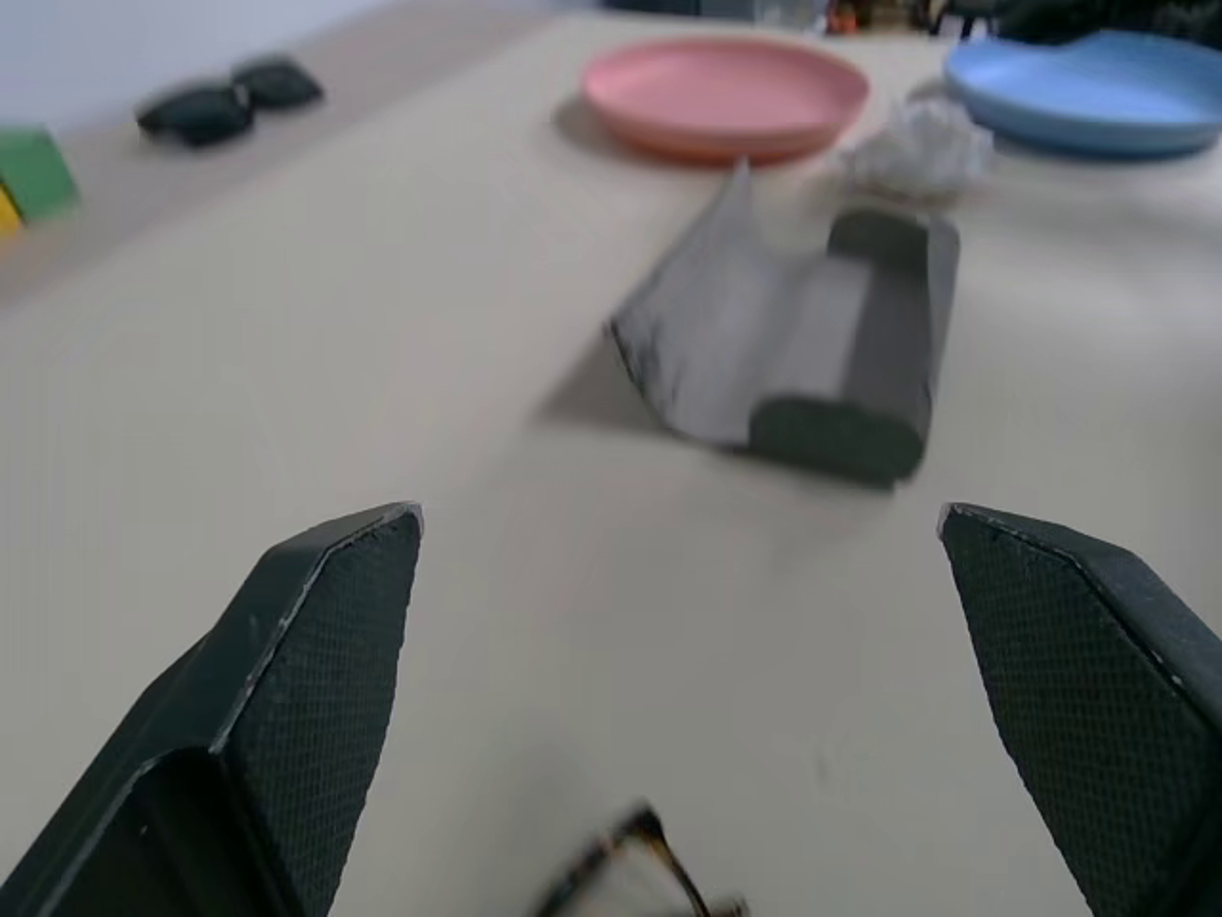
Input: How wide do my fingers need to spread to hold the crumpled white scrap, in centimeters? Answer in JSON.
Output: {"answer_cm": 6.2}
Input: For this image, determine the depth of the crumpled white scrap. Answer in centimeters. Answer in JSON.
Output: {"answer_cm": 39.9}
